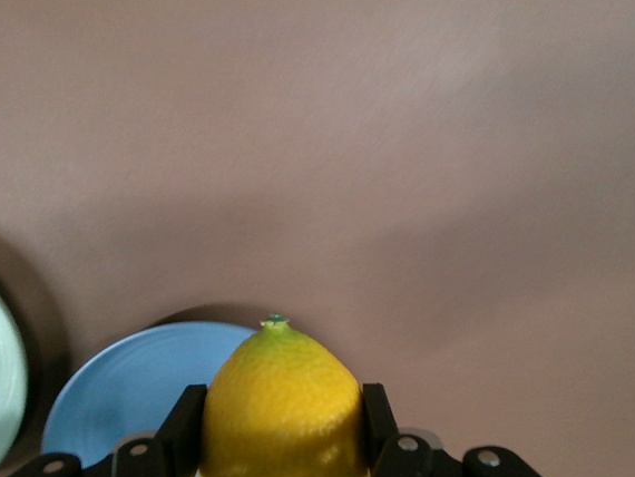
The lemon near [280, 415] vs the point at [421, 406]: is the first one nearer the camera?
Yes
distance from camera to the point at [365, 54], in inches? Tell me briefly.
The point at [365, 54] sits 10.6 in from the camera.
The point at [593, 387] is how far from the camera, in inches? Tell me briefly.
Looking through the camera, the point at [593, 387] is about 13.1 in away.
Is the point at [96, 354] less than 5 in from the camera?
No
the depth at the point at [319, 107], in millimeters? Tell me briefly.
The distance from the camera to the point at [319, 107] is 273 mm.
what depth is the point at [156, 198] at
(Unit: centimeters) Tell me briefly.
In camera coordinates, the point at [156, 198] has a depth of 27.4 cm.
